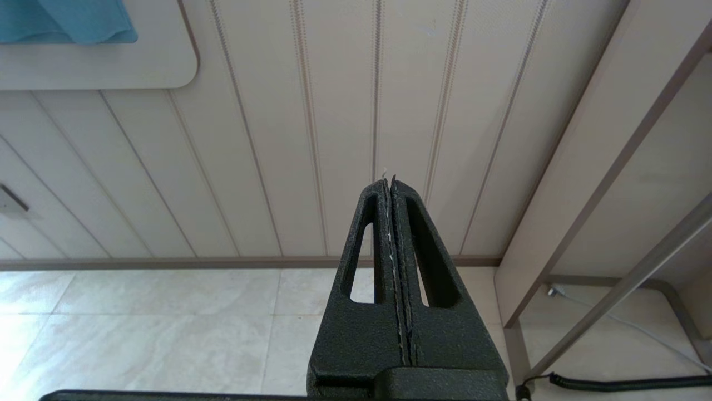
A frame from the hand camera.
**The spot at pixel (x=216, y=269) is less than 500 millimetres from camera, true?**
No

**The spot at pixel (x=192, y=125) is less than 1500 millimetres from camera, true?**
Yes

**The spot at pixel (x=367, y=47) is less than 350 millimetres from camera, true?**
No

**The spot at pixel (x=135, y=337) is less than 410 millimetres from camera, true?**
No

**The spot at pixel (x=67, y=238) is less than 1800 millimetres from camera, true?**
Yes

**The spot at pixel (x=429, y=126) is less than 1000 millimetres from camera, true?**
Yes

